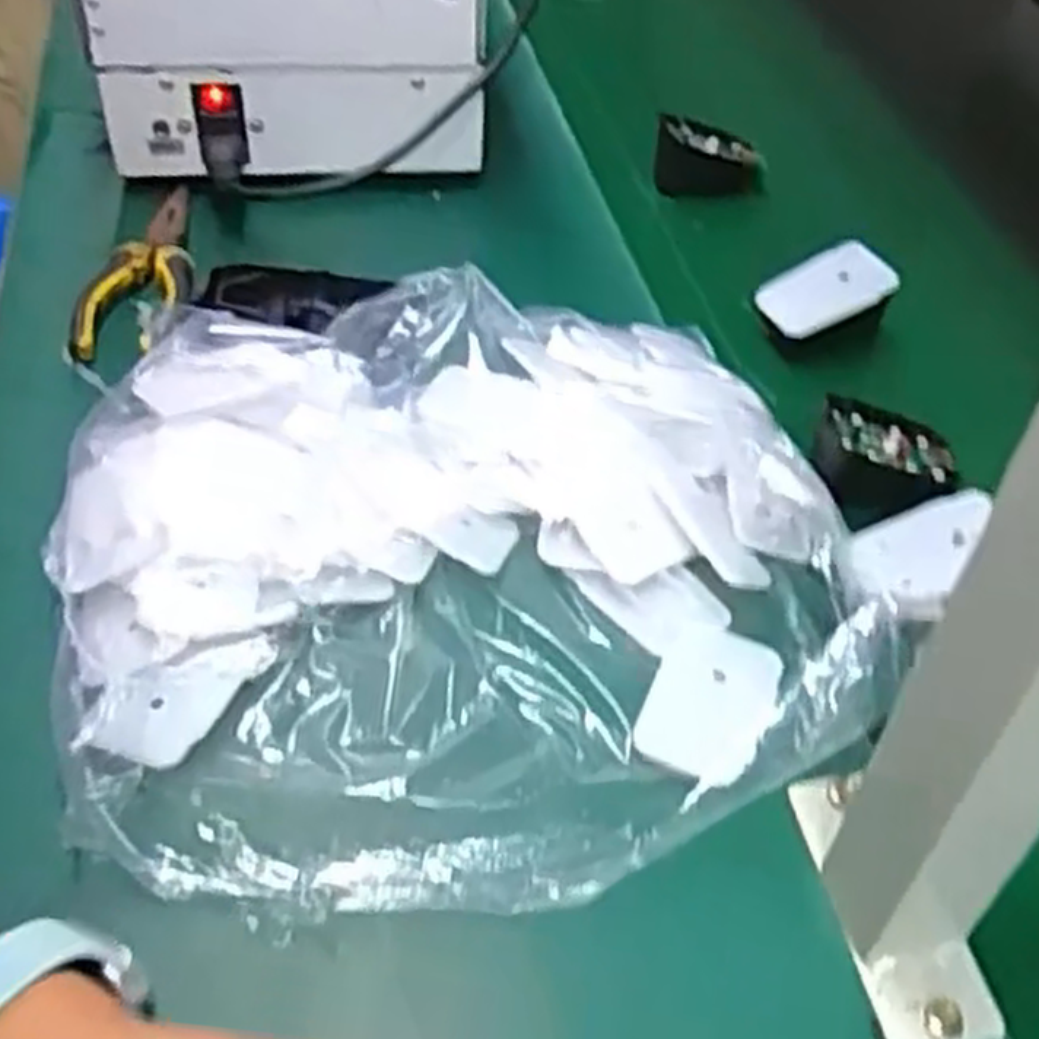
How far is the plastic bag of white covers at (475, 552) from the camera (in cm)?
47.9
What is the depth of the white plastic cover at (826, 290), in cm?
63.0
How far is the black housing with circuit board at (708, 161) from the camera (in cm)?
75.1
